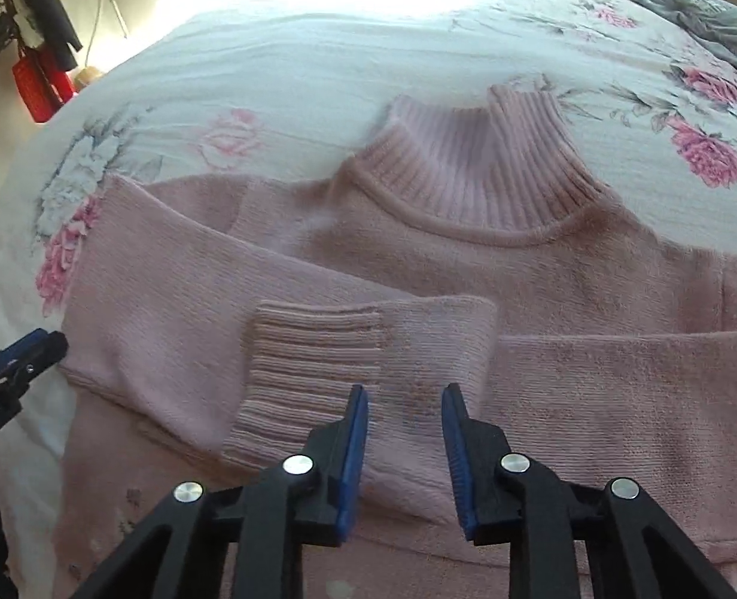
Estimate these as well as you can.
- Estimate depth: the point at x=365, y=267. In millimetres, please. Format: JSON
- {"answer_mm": 215}
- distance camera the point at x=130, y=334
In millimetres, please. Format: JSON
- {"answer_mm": 211}
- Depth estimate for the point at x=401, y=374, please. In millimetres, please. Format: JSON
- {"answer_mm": 167}
